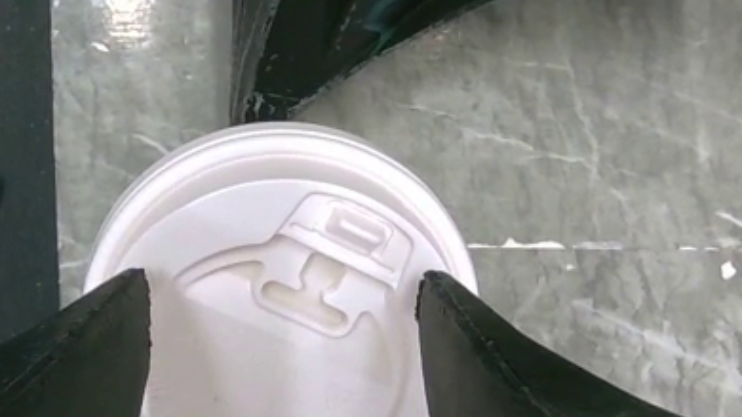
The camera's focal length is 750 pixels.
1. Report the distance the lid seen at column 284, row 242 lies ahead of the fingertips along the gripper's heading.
about 9 mm
